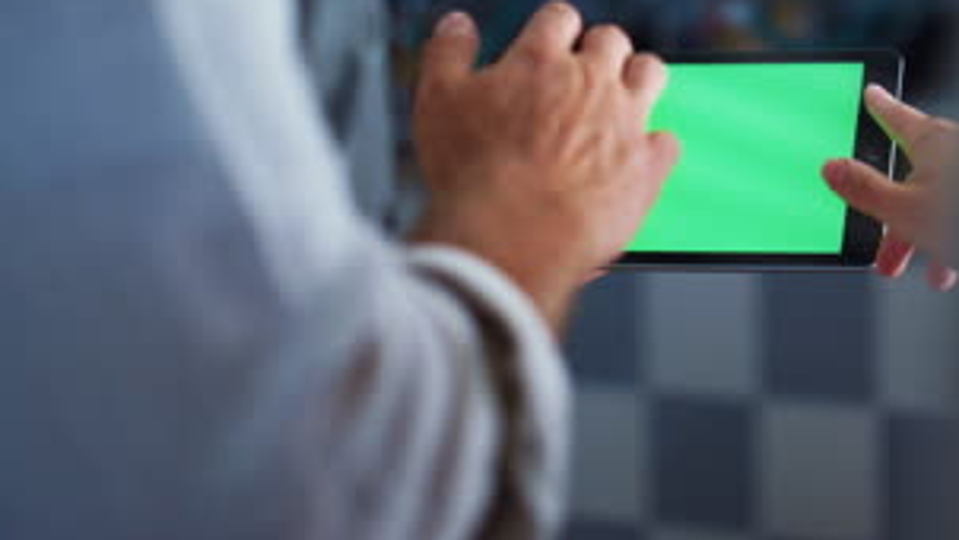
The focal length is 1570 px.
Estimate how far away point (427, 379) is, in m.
0.532
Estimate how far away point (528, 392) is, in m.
0.555
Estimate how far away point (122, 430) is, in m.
0.509
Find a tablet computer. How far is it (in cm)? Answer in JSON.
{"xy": [766, 160], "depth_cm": 91.1}
